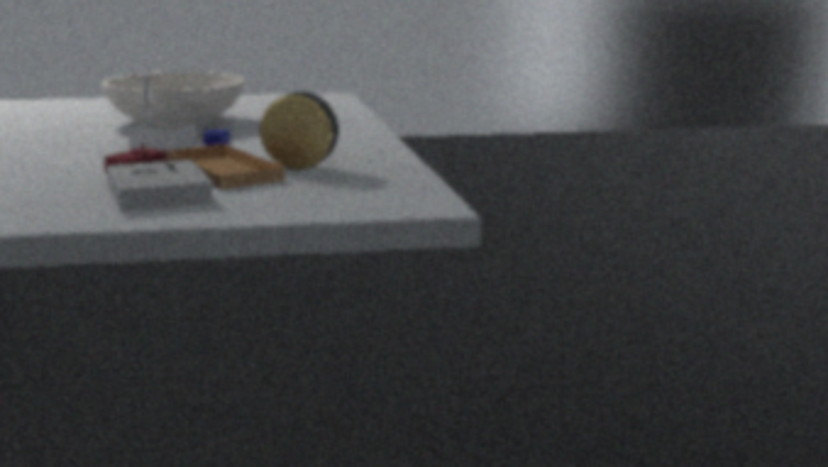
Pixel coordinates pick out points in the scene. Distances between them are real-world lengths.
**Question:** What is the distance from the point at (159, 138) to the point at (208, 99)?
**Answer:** 14cm

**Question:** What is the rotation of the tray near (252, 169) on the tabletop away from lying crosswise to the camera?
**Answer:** 54 deg

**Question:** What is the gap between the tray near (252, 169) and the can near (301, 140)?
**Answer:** 1cm

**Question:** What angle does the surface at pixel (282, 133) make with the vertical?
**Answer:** 0 deg

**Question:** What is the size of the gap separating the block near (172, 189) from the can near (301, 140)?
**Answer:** 9cm

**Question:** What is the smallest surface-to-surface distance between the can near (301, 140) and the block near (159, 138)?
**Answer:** 12cm

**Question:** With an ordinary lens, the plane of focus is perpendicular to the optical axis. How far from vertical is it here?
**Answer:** 16 deg

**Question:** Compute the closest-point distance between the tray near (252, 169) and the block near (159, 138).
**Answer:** 4cm

